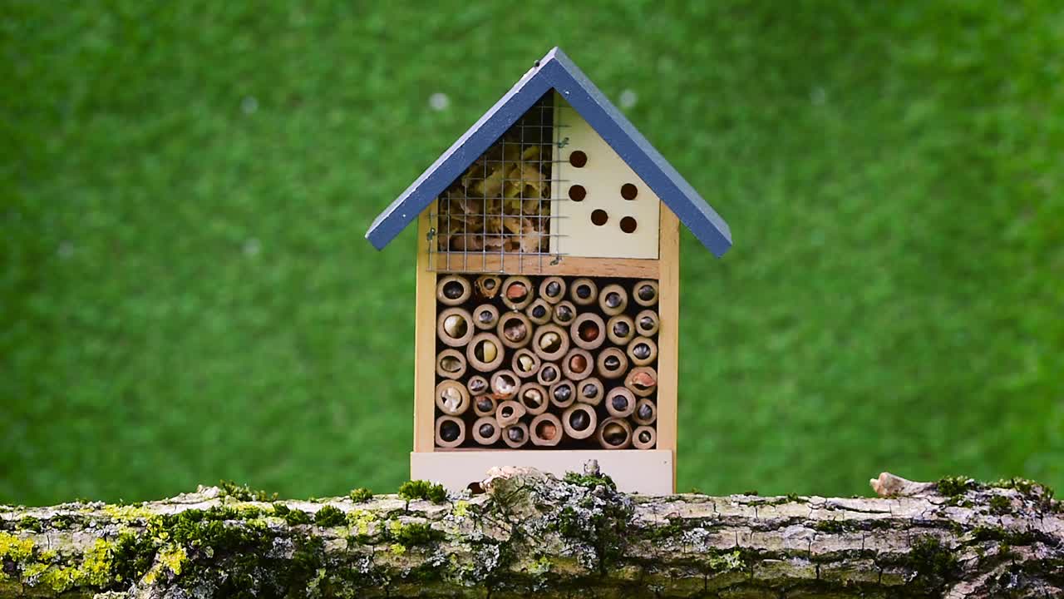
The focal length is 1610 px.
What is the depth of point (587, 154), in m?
0.890
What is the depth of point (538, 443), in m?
0.892
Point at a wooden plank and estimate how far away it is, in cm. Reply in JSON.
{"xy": [668, 334], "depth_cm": 89.3}
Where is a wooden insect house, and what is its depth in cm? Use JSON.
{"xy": [548, 288], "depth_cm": 88.9}
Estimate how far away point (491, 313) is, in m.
0.889
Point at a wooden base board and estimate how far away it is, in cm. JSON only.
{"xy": [554, 462], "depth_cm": 88.4}
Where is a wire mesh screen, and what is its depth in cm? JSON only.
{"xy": [502, 203], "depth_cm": 89.1}
